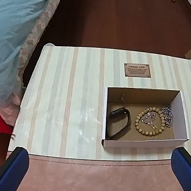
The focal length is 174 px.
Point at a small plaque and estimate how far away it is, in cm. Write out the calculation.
Position in the image: (137, 70)
Opposite edges: (124, 70), (150, 71)
Size in the image = √((150 - 124)² + (71 - 70)²) = 26 px
Physical size ≈ 7.7 cm
Depth = focal length · physical size / size in the image = 174 · 7.7 / 26 = 51.5 cm
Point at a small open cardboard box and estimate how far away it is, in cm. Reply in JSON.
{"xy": [181, 115], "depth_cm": 35.6}
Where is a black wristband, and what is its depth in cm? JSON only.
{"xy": [118, 122], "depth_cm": 41.3}
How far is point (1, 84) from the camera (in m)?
0.422
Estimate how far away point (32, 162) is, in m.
0.368
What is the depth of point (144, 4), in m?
1.432
